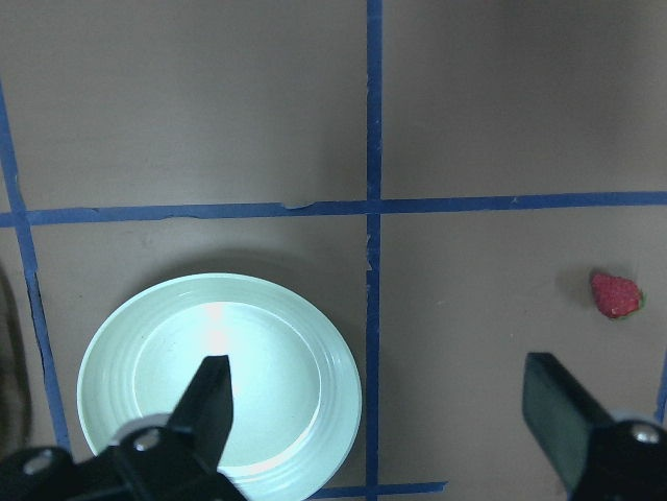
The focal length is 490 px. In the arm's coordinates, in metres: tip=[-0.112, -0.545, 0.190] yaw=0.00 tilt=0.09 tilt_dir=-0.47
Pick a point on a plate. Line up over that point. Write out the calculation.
Plate: pixel (295, 376)
Spot straight below the gripper: (342, 239)
Gap right in the picture ≈ -0.037 m
Gap up in the picture ≈ -0.102 m
Picture right, in the arm's axes = (cos(yaw), sin(yaw)) = (cos(0.00), sin(0.00)) = (1.000, 0.000)
Picture up, in the arm's axes = (-sin(yaw), cos(yaw)) = (0.000, 1.000)
Move = gap right × picture right + gap up × picture up = -0.037 × (1.000, 0.000) + (-0.102) × (0.000, 1.000) = (-0.037, -0.102) m
Goal = tip + move = (-0.112, -0.545) + (-0.037, -0.102) = (-0.149, -0.647) m
Distance to move = √((-0.037)² + (-0.102)²) = 0.109 m
Lined up before moving (within 0.02 m)? 0.109 ≥ 0.02, so no
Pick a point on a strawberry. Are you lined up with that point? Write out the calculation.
Strawberry: pixel (619, 297)
Spot straight below the gripper: (342, 239)
Gap right in the picture ≈ 0.193 m
Gap up in the picture ≈ -0.044 m
Picture right, in the arm's axes = (cos(yaw), sin(yaw)) = (cos(0.00), sin(0.00)) = (1.000, 0.000)
Picture up, in the arm's axes = (-sin(yaw), cos(yaw)) = (0.000, 1.000)
Move = gap right × picture right + gap up × picture up = 0.193 × (1.000, 0.000) + (-0.044) × (0.000, 1.000) = (0.193, -0.044) m
Goal = tip + move = (-0.112, -0.545) + (0.193, -0.044) = (0.081, -0.589) m
Distance to move = √(0.193² + (-0.044)²) = 0.198 m
Lined up (within 0.02 m)? 0.198 ≥ 0.02, so no
